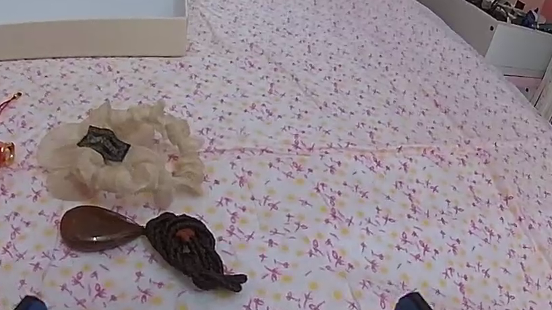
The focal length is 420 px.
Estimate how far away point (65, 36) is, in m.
0.297
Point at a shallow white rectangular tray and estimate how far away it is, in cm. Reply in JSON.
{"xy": [103, 3], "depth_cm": 39.9}
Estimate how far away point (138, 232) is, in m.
0.189
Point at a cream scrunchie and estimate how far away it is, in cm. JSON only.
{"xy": [156, 149], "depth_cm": 23.6}
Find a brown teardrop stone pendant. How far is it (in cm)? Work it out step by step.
Pixel: (88, 229)
Edges: (60, 228), (143, 228)
Size in pixels = 143 − 60 = 83 px
True size ≈ 3.9 cm
Distance = focal length × true size / size in pixels = 420 × 3.9 / 83 = 19.7 cm
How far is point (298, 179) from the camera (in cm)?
22.7
